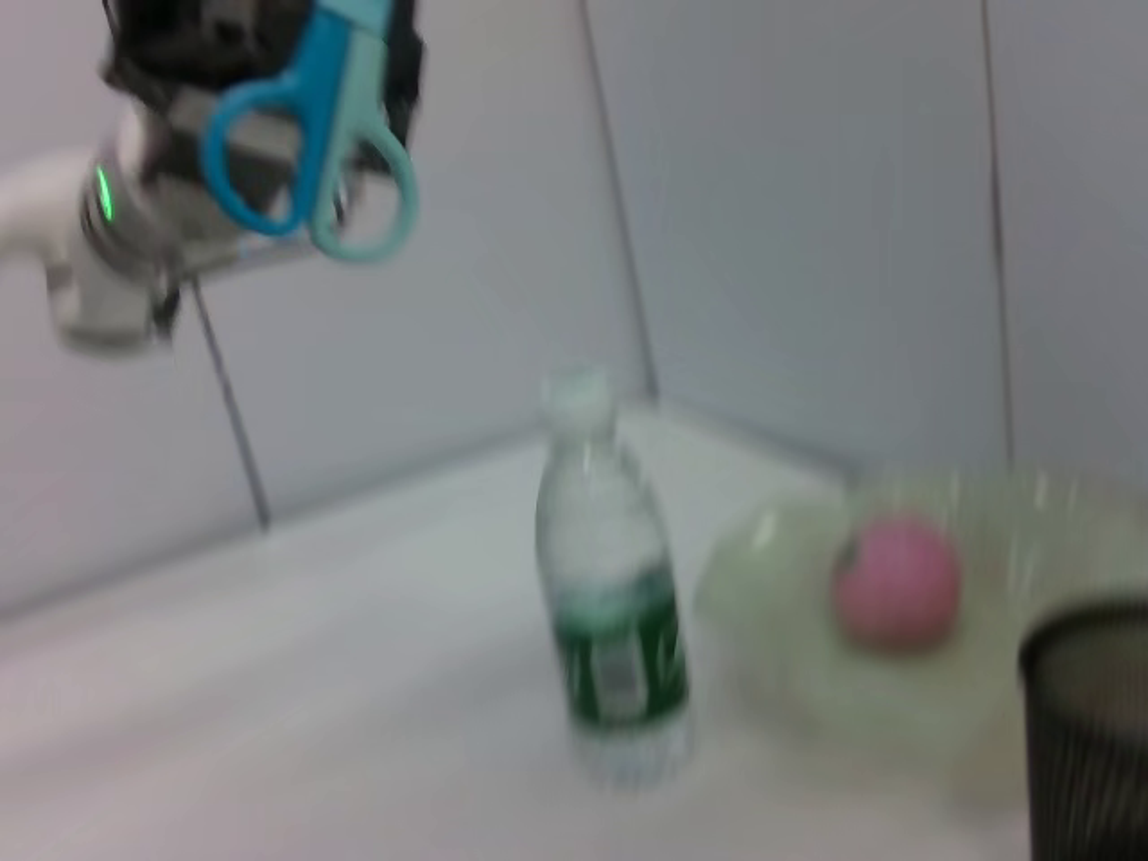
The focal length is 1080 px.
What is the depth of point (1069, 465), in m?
0.590
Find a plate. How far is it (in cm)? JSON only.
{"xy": [790, 594], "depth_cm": 58.8}
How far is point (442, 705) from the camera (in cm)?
59.2
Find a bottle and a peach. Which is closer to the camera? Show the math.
Bottle: at (610, 594), depth ≈ 46.5 cm
Peach: at (895, 578), depth ≈ 53.4 cm
Comparison: 46.5 < 53.4
Closer to the camera: bottle
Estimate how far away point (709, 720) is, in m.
0.534
